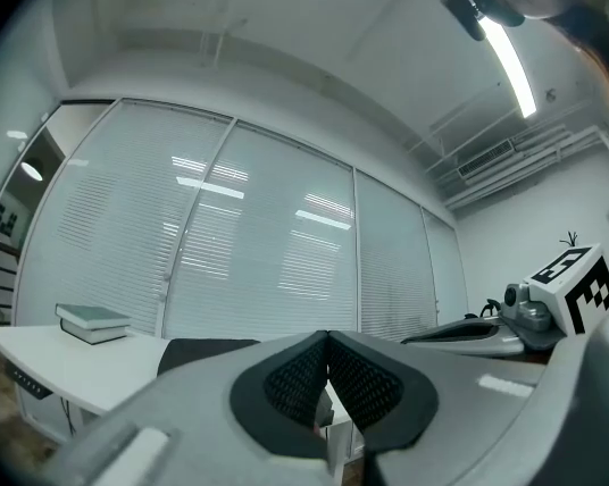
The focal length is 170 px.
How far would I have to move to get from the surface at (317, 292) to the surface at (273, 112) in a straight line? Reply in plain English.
In the real scene, the surface at (317, 292) and the surface at (273, 112) are separated by 161.9 cm, point to point.
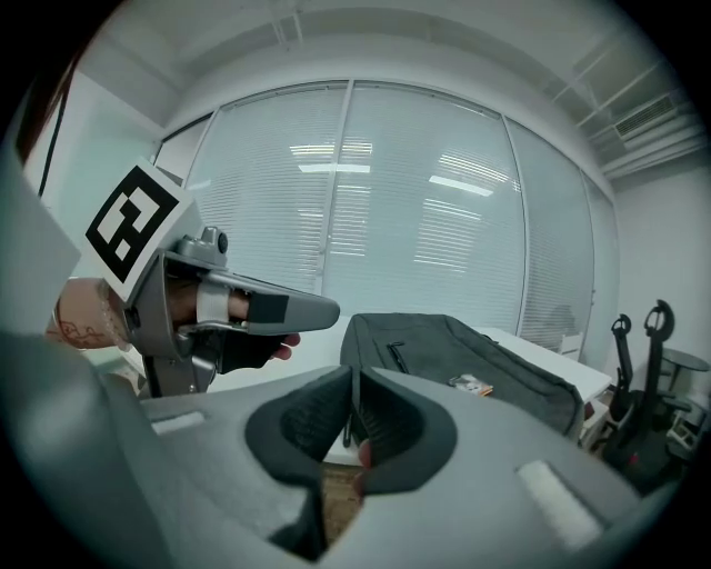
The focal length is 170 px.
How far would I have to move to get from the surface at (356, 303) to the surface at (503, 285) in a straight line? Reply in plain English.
In the real scene, the surface at (356, 303) and the surface at (503, 285) are separated by 79.3 cm, point to point.
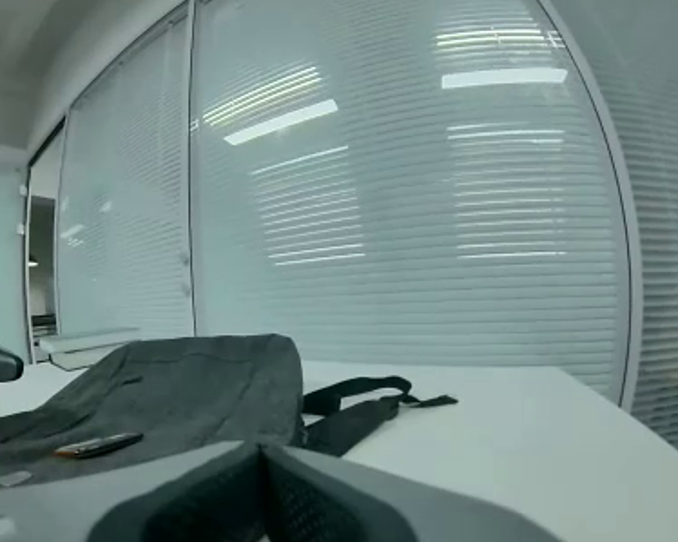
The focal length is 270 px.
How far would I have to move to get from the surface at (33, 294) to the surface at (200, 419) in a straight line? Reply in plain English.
In the real scene, the surface at (33, 294) and the surface at (200, 419) are separated by 276.6 cm, point to point.
